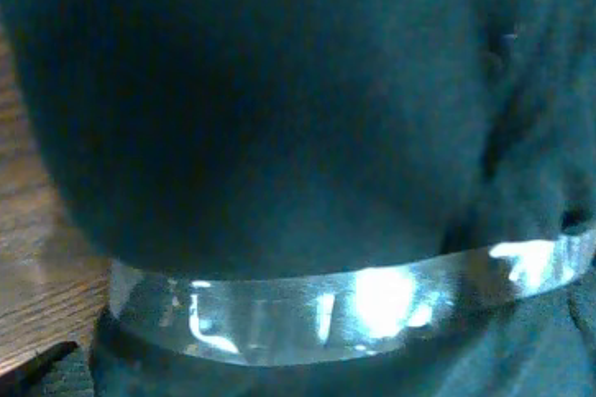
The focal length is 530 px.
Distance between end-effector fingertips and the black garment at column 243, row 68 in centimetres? 5.8 centimeters
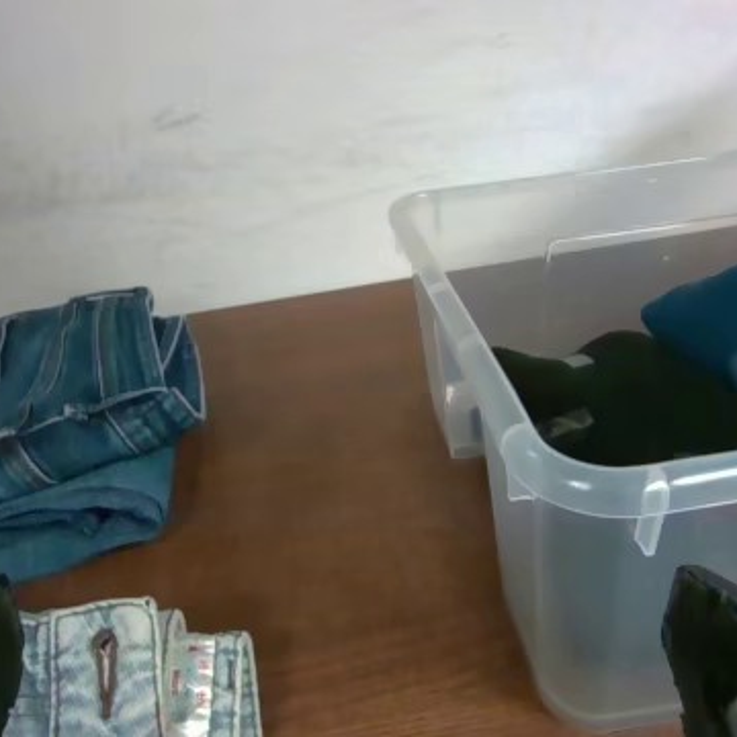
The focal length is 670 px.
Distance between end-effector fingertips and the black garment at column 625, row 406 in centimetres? 25.4 centimeters
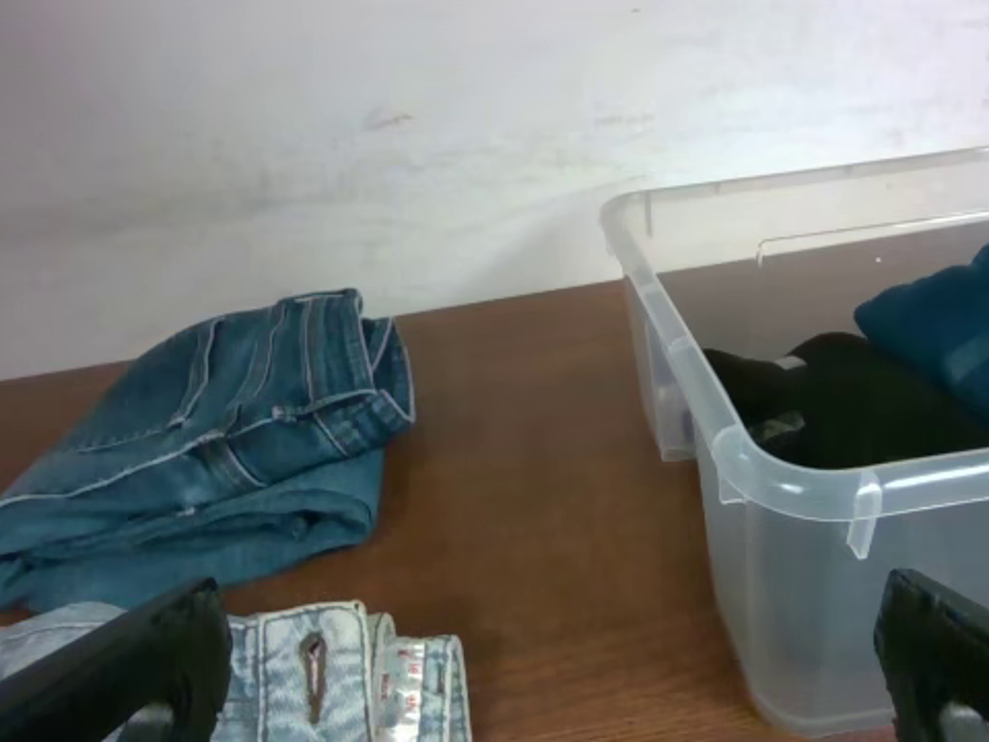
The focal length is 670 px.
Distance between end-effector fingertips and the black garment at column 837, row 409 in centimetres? 25.4 centimeters
